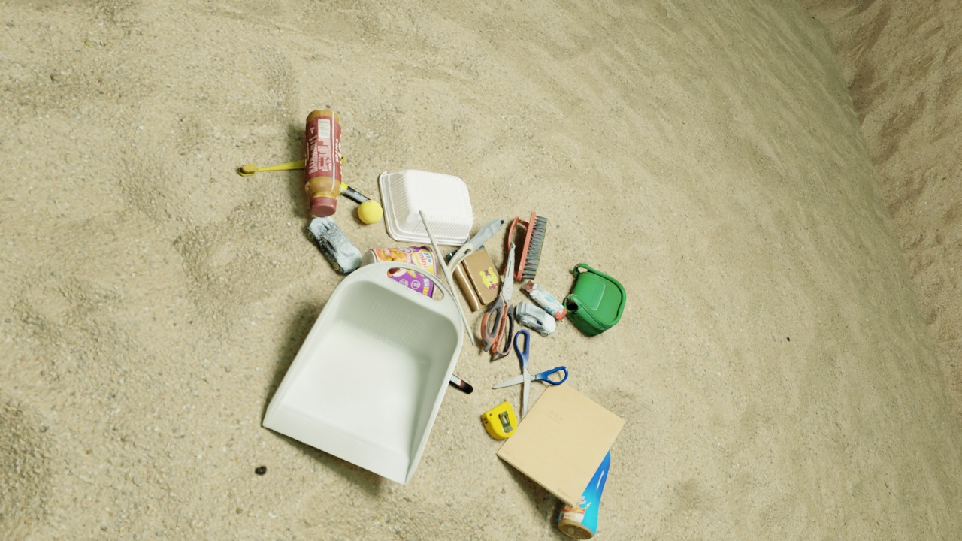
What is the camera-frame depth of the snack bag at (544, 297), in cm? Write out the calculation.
Edges: (525, 283), (564, 317)
Actual size across the view ~ 10.0 cm
Size in the image = sqrt((564 - 525)**2 + (317 - 283)**2) = 52 px
Focal length ~ 690 px
Distance = focal length * actual size / size in the image = 690 * 10.0 / 52 = 132.7 cm
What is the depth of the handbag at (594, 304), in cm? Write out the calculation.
Edges: (608, 275), (580, 331)
Actual size across the view ~ 12.6 cm
Size in the image = sqrt((608 - 580)**2 + (331 - 275)**2) = 63 px
Distance = focal length * actual size / size in the image = 690 * 12.6 / 63 = 138.0 cm
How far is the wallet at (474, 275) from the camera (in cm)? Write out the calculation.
Edges: (466, 257), (490, 303)
Actual size across the view ~ 9.4 cm
Size in the image = sqrt((490 - 466)**2 + (303 - 257)**2) = 52 px
Distance = focal length * actual size / size in the image = 690 * 9.4 / 52 = 124.7 cm
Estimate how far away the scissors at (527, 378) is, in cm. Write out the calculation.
Edges: (515, 333), (561, 384)
Actual size across the view ~ 12.4 cm
Size in the image = sqrt((561 - 515)**2 + (384 - 333)**2) = 69 px
Distance = focal length * actual size / size in the image = 690 * 12.4 / 69 = 124.0 cm
